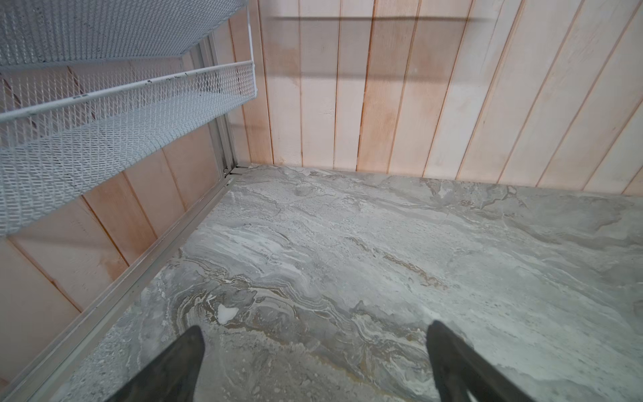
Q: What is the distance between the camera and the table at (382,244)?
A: 11.6 inches.
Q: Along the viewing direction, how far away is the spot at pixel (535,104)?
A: 14.7 inches.
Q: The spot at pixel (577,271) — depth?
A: 10.2 inches.
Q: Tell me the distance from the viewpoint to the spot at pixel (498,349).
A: 7.7 inches.
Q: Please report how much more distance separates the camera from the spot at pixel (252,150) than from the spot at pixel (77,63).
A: 11.3 inches.
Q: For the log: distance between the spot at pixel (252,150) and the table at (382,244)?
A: 14.2 inches.
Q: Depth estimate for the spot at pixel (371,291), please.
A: 9.5 inches.
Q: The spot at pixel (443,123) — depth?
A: 16.3 inches.
